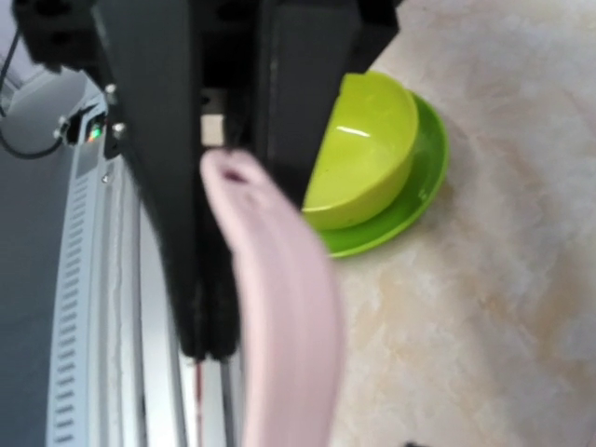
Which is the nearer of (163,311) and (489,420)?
(489,420)

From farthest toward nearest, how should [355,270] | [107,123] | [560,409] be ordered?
[107,123], [355,270], [560,409]

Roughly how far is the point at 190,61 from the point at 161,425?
25.2 cm

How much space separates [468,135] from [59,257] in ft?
1.158

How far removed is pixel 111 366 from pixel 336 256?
0.579ft

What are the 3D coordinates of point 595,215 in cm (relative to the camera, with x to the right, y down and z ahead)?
(17.2, -0.5, 24.4)

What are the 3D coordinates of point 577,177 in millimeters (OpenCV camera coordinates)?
(171, -28, 260)

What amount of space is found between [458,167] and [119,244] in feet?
0.875

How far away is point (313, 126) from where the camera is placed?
0.098 meters

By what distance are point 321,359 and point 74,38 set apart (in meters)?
0.108

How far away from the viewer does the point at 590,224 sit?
242 mm

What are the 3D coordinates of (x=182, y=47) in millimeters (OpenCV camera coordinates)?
(-21, -34, 87)

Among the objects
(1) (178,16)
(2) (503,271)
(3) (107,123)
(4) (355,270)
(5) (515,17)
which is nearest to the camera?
(1) (178,16)

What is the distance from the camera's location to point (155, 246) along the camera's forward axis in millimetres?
359

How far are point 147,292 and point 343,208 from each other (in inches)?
6.69

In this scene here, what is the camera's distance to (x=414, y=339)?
24.9 centimetres

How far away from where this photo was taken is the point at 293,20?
93mm

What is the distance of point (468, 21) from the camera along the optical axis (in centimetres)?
36.8

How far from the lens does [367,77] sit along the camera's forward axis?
11.60 inches

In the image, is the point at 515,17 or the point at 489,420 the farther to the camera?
the point at 515,17

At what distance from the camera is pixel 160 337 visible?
1.022 feet

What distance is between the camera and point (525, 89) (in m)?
0.309

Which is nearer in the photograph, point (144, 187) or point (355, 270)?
point (144, 187)
